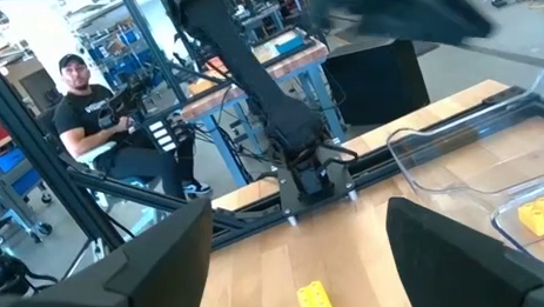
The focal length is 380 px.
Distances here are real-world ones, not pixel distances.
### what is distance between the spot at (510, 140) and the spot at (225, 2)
48 centimeters

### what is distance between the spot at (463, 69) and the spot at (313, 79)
149 centimeters

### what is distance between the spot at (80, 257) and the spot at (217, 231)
262 centimeters

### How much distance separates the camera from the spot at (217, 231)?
65 centimeters

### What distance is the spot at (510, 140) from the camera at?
55 centimeters

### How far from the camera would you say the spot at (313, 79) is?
198 centimeters

